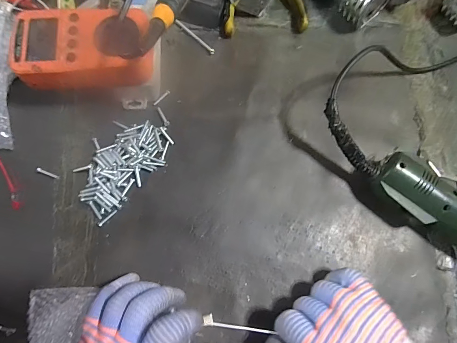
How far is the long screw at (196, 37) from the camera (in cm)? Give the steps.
Endpoints: (175, 20), (214, 53)
Real size ≈ 5.8 cm
Size in the image = √((214 - 175)² + (53 - 20)²) = 51 px
Focal length ≈ 300 px
Distance from the camera = focal length · real size / size in the image = 300 · 5.8 / 51 = 34.1 cm
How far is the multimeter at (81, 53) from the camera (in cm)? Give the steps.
Endpoints: (8, 54), (154, 50)
Real size ≈ 13.9 cm
Size in the image = √((154 - 8)² + (54 - 50)²) = 146 px
Distance from the camera = focal length · real size / size in the image = 300 · 13.9 / 146 = 28.6 cm
